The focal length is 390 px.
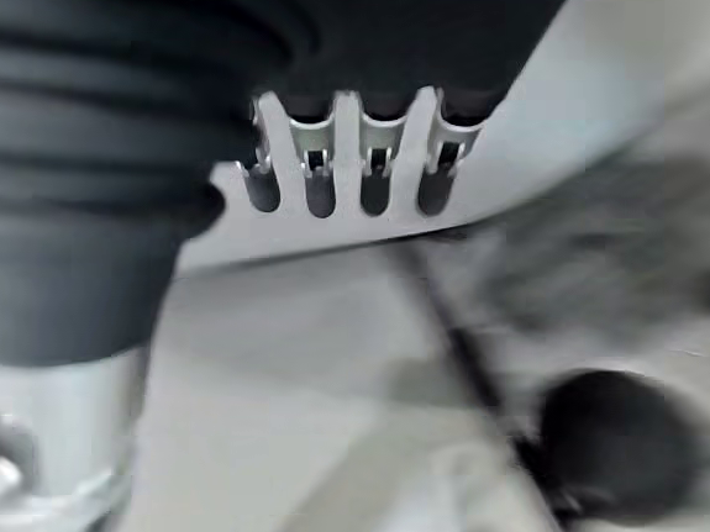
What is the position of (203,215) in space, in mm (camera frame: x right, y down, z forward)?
(-28, -9, 70)

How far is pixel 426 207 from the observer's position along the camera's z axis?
0.20m

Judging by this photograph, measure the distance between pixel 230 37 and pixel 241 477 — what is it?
0.52 m

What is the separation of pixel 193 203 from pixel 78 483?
103 mm

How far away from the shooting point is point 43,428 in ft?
0.31

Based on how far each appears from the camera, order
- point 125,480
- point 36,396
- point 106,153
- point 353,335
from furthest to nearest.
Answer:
point 353,335 → point 125,480 → point 36,396 → point 106,153

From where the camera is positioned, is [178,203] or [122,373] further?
[122,373]

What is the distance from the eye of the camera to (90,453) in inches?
4.17

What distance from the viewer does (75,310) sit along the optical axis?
0.07 m

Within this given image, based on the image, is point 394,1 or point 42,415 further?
point 42,415

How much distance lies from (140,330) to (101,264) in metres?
0.04

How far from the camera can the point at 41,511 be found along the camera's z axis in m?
0.11

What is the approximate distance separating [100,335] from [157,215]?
0.094 ft

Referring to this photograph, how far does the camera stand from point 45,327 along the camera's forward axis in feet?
0.22

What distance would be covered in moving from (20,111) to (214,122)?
0.083 feet

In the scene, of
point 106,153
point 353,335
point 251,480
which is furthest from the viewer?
point 353,335

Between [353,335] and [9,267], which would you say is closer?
[9,267]

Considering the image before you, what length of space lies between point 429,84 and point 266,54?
0.04m

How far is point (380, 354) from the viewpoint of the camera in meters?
0.62

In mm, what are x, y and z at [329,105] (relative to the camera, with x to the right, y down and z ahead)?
(-10, -58, 143)

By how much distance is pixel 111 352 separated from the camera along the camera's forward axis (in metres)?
0.09

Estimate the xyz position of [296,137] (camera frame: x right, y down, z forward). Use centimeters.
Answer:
(-2.4, -5.2, 15.8)

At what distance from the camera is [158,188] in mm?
62
